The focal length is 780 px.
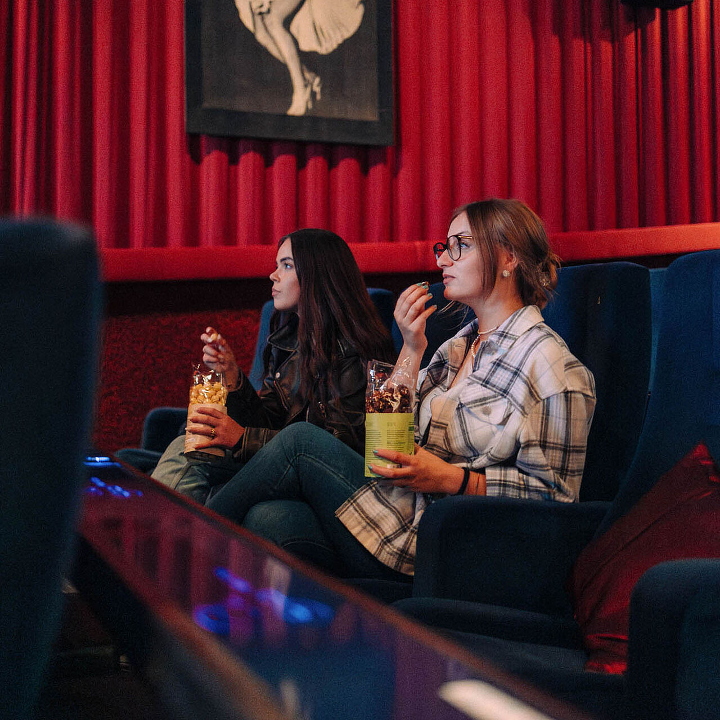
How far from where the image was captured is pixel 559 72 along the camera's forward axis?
12.5 feet

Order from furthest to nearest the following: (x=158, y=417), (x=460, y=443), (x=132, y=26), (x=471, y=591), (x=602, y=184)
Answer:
(x=602, y=184) → (x=132, y=26) → (x=158, y=417) → (x=460, y=443) → (x=471, y=591)

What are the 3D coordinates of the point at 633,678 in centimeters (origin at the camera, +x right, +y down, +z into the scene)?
(26, 31, 75)

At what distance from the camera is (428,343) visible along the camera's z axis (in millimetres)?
1918

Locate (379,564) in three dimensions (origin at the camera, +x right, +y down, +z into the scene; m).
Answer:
(0.03, 0.37, 1.40)

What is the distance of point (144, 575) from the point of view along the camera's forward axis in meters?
0.36

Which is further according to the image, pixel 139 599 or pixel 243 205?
pixel 243 205

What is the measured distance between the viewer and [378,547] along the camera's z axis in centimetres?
136

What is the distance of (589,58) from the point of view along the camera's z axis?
152 inches

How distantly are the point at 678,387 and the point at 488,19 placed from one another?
2995mm

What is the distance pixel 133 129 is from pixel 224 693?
3289 mm

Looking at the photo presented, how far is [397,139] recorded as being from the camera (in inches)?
142

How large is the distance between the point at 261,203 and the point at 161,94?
608mm

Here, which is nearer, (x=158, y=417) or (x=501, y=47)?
(x=158, y=417)

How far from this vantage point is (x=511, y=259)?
1.61 metres

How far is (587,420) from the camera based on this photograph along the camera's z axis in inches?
54.4

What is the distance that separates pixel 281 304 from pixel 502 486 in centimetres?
91

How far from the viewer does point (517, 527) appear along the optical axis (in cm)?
118

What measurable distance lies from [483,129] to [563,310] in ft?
7.79

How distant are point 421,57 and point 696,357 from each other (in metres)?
2.82

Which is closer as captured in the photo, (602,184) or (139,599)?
(139,599)

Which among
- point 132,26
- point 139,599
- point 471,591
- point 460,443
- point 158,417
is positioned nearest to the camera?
point 139,599

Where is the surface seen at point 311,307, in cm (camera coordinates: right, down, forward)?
(-12, -13, 198)
